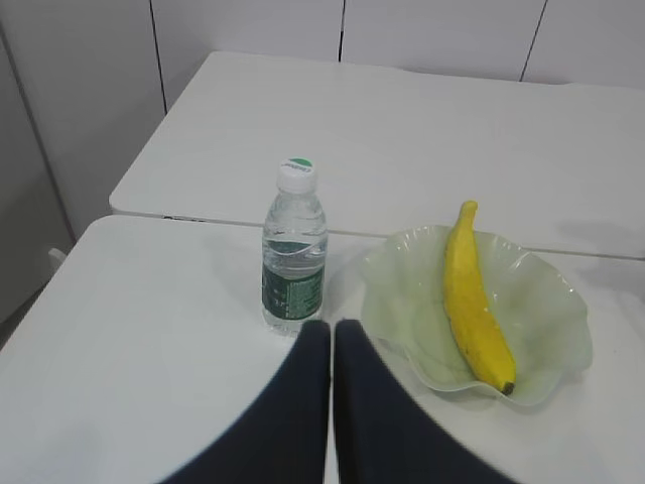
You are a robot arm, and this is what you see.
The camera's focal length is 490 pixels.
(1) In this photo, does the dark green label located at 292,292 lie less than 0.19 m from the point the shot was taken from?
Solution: no
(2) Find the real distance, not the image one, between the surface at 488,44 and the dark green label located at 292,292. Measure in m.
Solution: 0.833 m
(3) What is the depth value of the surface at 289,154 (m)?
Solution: 0.763 m
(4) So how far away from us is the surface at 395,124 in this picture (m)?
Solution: 0.871 m
